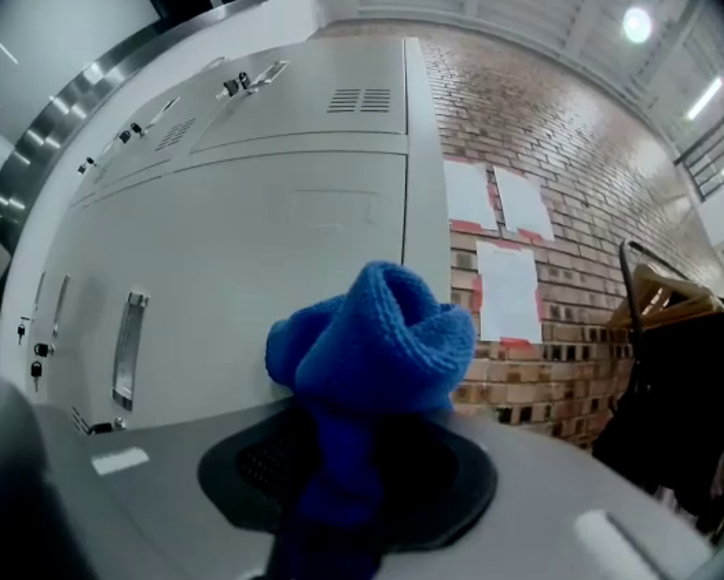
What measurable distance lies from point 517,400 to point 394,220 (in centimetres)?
62.6

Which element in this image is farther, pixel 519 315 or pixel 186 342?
pixel 519 315

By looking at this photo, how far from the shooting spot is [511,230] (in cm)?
60.7

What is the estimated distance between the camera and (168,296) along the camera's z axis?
0.421ft

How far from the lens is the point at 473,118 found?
2.633ft

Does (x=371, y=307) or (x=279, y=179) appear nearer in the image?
(x=371, y=307)

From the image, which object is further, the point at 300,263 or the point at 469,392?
the point at 469,392

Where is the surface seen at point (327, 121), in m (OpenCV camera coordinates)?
(-0.033, -0.170, 0.174)

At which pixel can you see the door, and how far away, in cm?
(268, 283), 12.6 cm

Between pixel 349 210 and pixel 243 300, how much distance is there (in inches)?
3.68

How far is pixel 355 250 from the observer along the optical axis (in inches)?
5.10

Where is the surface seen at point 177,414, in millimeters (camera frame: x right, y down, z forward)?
(-130, 89, 102)

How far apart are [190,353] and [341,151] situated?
7.76 inches

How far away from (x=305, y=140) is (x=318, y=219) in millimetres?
97

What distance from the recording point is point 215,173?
0.537ft

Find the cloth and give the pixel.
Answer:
[371, 353]

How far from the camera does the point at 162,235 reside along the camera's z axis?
0.147m

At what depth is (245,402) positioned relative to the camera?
0.346 feet

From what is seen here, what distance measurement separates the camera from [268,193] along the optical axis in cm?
14.9
